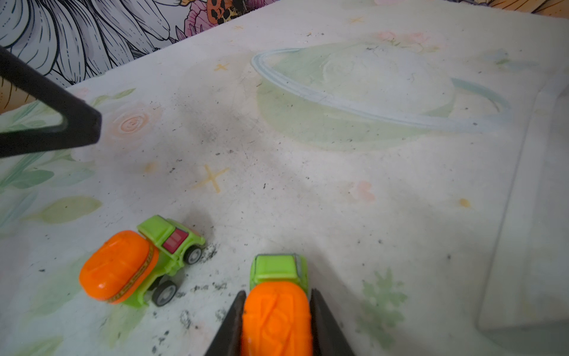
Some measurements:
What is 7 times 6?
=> 42
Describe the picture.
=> Two small orange-and-green toy trucks are on a pale surface decorated with a ringed planet, leaves and stars, with one truck between dark gripper fingers.
Find the distance between the orange-and-green car located at (277, 311) and the camera. Give it in centimetres.
=> 7.2
Length of the straight line joining the spot at pixel (255, 104) and the orange-and-green car located at (277, 311), in centimetres?
=> 19.2
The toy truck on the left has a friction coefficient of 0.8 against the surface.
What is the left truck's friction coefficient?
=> 0.8
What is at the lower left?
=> A toy truck
